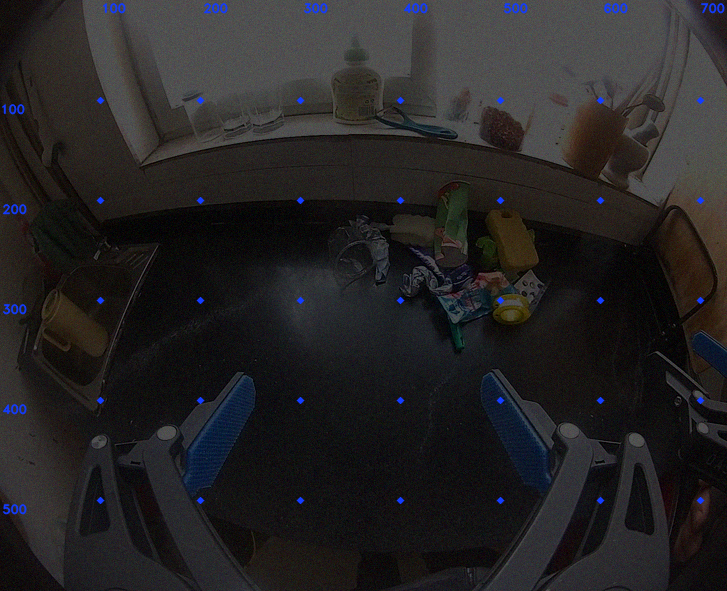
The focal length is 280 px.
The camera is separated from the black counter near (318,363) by 361 millimetres.
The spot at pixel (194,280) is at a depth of 441 millimetres.
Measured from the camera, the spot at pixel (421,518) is 250 millimetres away.
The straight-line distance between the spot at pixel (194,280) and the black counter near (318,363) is 285 millimetres.
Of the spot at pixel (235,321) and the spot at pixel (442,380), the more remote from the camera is the spot at pixel (235,321).
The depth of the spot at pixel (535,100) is 275 millimetres.
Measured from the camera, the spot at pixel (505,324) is 381 millimetres away.
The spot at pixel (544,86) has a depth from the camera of 269 millimetres.
